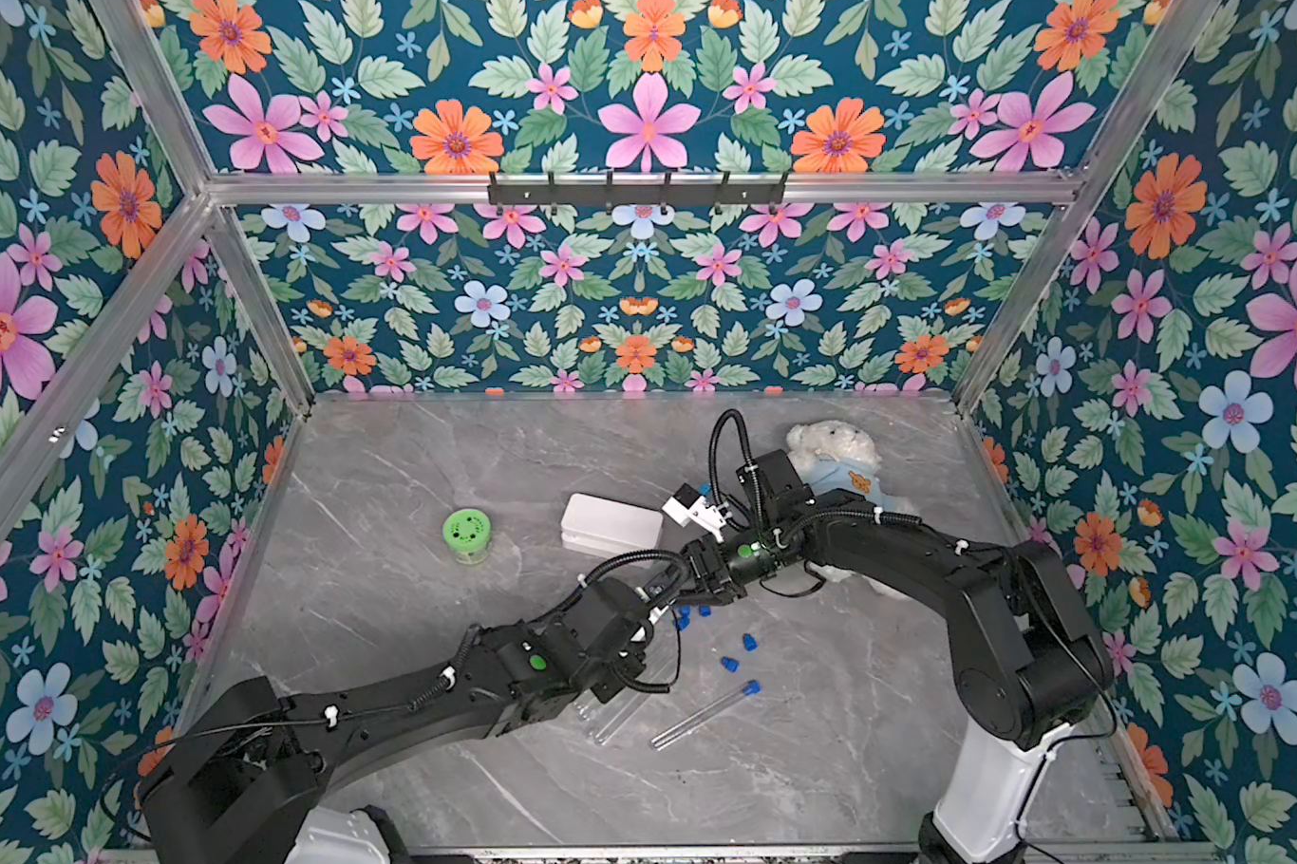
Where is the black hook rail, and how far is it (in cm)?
(609, 191), 93.8 cm
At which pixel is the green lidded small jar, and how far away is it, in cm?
(466, 532), 99.3 cm
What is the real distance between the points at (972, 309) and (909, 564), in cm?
73.3
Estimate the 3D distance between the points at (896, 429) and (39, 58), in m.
1.228
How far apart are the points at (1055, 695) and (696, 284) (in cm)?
76.6
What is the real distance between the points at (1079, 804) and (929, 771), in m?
0.171
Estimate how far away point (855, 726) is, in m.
0.869
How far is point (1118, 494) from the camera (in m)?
0.921
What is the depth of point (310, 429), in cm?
120.6
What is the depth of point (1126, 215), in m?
0.905
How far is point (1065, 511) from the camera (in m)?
1.026
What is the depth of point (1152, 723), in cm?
87.1
